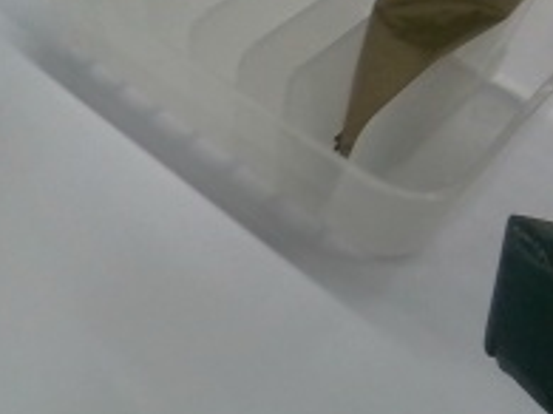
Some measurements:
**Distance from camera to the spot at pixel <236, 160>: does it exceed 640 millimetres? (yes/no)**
no

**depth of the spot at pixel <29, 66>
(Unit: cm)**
30.2 centimetres

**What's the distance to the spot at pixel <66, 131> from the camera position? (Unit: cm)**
27.8 centimetres

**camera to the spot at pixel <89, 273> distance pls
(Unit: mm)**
235 millimetres

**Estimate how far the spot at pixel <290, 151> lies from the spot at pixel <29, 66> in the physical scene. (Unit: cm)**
15.8 centimetres

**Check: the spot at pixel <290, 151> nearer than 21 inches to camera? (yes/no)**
yes

